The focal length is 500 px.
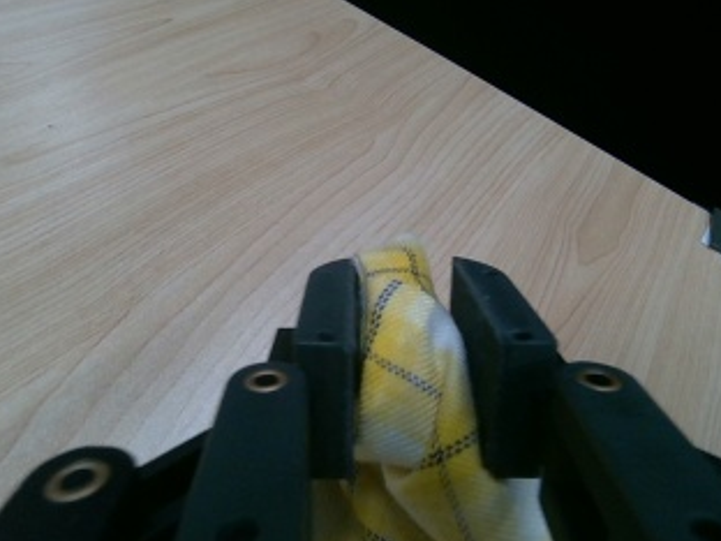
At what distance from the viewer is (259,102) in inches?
10.94

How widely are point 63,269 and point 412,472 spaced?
0.515ft

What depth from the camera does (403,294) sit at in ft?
0.318

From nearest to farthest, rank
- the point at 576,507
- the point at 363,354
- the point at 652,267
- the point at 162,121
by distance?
the point at 576,507, the point at 363,354, the point at 162,121, the point at 652,267

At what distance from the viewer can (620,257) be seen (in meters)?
0.275

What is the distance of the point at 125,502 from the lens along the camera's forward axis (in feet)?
0.188

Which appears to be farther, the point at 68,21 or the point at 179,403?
the point at 68,21

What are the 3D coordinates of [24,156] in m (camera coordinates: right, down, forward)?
(-0.145, -0.049, 0.212)

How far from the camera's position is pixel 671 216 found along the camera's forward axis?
1.033ft

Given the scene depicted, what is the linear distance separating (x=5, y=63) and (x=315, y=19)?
19.6cm

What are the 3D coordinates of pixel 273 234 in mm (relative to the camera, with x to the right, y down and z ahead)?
(-38, -16, 220)

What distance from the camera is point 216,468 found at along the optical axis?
0.056m

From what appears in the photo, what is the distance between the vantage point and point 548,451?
7.7cm

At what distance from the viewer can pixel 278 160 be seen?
0.251 m

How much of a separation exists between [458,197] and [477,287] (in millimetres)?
182

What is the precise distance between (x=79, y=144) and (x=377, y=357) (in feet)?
0.658

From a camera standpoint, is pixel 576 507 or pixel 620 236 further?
pixel 620 236

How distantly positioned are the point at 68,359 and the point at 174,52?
0.651ft

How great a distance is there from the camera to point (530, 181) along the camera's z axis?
0.298m

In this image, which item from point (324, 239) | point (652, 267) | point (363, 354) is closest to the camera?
point (363, 354)

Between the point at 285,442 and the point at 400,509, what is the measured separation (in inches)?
1.97

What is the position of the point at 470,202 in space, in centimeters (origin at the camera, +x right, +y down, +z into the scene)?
(5.9, -3.7, 27.1)
